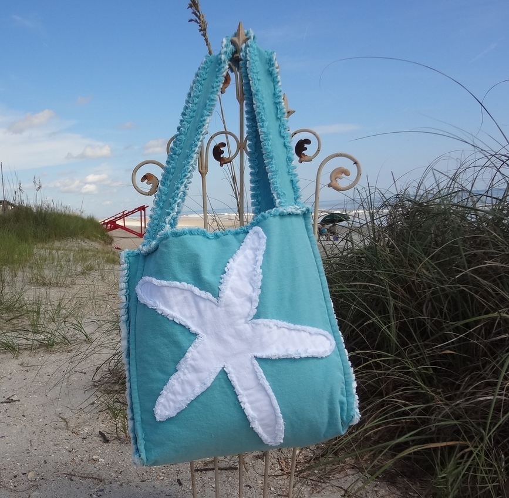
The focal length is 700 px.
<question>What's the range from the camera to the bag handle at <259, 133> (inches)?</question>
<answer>The depth is 49 in.</answer>
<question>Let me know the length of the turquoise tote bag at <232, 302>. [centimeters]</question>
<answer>I'd guess 69 cm.</answer>
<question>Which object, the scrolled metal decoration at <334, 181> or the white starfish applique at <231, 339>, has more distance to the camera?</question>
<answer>The scrolled metal decoration, I'd say.</answer>
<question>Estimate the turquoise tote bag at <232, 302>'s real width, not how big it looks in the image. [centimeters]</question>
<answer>I'd put it at 34 cm.</answer>
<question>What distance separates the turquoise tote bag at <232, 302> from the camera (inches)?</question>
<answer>It's 45 in away.</answer>
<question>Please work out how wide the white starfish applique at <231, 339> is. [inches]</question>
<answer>Somewhere near 12 in.</answer>
